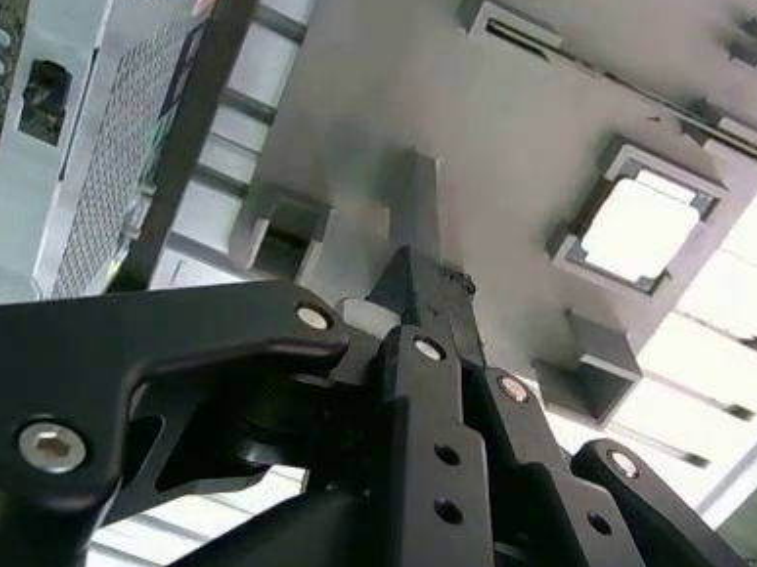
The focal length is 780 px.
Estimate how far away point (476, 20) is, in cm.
30.0
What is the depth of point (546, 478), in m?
0.104
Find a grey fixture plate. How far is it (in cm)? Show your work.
Pixel: (521, 130)
Endpoints: (310, 25), (721, 239)
Size in the image = √((721 − 310)² + (239 − 25)²) = 463 px
Actual size ≈ 21.6 cm
Distance = focal length × actual size / size in the image = 780 × 21.6 / 463 = 36.4 cm
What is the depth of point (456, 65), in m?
0.333
